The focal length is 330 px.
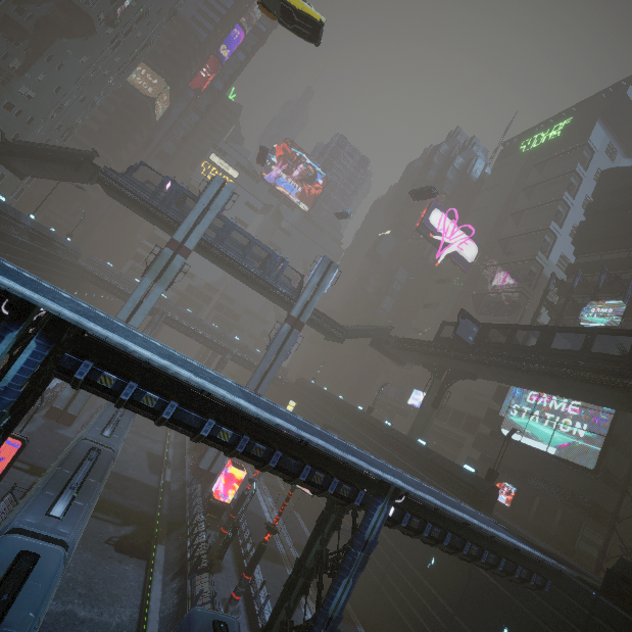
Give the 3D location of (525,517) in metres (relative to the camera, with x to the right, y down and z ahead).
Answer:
(18.87, 18.14, 29.53)

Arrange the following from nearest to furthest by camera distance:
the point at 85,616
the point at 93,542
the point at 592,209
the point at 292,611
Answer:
1. the point at 292,611
2. the point at 85,616
3. the point at 93,542
4. the point at 592,209

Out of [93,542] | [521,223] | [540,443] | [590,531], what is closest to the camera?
[93,542]

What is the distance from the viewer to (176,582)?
2006 centimetres

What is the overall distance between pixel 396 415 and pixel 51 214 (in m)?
79.6

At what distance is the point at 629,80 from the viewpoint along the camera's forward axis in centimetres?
5509

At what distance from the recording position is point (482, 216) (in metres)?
68.0

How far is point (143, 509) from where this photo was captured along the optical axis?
84.4 ft

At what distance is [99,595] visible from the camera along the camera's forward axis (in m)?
17.2

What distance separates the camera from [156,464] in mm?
33844

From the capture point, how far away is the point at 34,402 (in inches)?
443

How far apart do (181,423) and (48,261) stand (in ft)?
134

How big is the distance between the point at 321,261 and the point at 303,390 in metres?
27.8

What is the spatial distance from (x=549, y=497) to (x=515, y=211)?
1975 inches

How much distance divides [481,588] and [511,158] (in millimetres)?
78960

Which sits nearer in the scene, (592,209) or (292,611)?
(292,611)

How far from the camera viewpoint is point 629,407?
887 inches

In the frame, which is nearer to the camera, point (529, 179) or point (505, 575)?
point (505, 575)

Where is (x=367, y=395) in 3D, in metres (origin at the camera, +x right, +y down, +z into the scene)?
(11.12, 17.37, 71.32)

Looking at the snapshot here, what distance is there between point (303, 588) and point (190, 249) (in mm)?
28244

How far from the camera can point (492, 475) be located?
84.8ft

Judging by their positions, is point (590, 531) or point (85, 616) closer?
point (85, 616)

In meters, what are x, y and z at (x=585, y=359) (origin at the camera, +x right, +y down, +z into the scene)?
(18.87, 3.07, 22.86)
